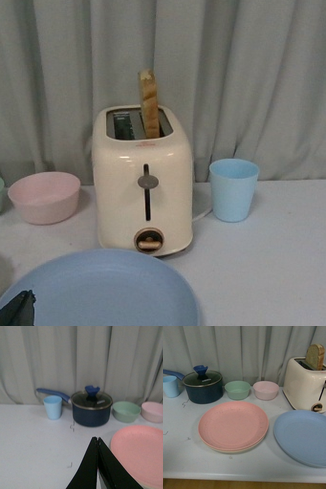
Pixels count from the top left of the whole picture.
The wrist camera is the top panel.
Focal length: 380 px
- I want to know the distance between the gripper fingertips and the blue plate at pixel column 102, row 324. (Unit: millimetres)
- About 352mm straight-line.
